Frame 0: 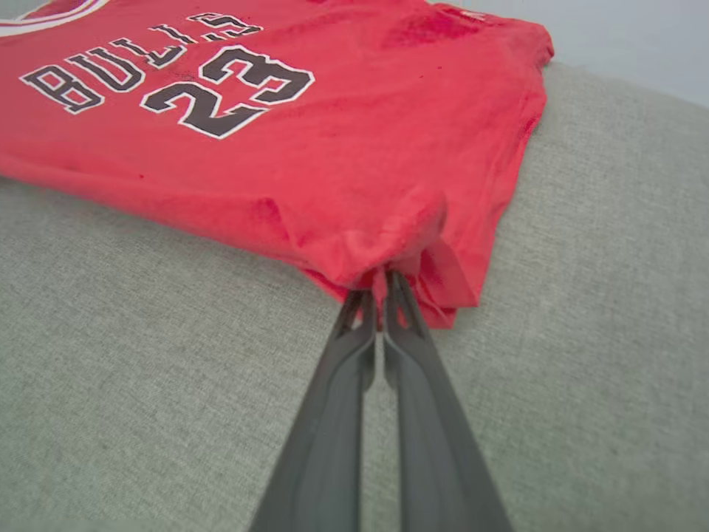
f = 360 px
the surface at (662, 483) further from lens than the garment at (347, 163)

no

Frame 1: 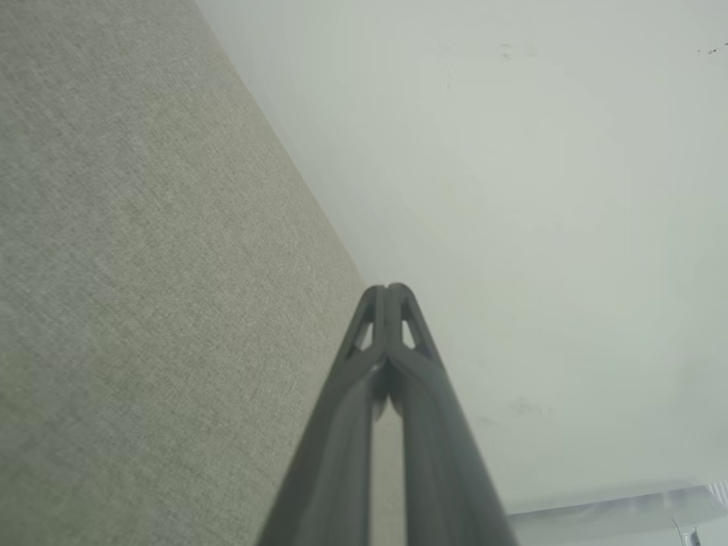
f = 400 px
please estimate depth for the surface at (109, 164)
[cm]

approx. 19.7 centimetres

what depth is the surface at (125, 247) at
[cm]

approx. 19.0 centimetres

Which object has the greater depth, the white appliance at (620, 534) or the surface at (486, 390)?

the white appliance at (620, 534)

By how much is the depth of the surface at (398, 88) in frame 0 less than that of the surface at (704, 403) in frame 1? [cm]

56.8 centimetres

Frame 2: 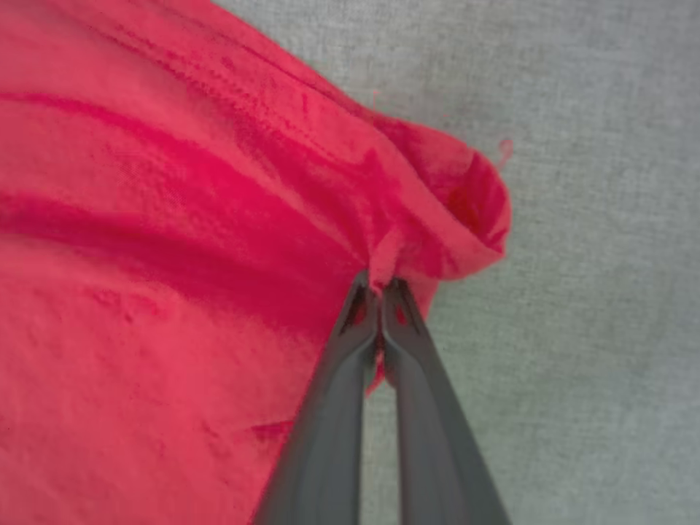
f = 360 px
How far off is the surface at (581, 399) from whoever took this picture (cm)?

approx. 12.0 centimetres

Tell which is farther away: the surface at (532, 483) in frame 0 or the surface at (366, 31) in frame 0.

the surface at (366, 31) in frame 0

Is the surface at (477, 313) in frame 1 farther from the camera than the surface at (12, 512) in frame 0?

yes

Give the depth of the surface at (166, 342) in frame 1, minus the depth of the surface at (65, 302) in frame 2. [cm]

6.8 centimetres

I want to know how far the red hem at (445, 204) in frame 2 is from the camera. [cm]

approx. 10.9 centimetres

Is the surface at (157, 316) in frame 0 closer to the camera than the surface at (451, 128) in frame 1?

yes

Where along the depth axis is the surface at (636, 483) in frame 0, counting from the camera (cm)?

approx. 13.0 centimetres

